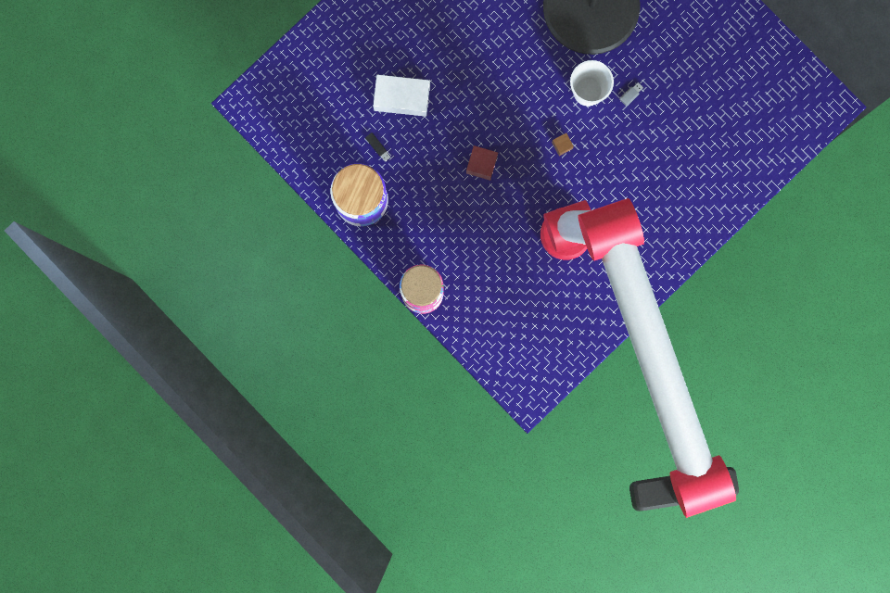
| depth at point (1, 144) | 3.59 m. |
| camera range to the USB stick seen at (630, 94) | 2.86 m. |
| camera depth of the jar seen at (422, 288) | 2.70 m. |
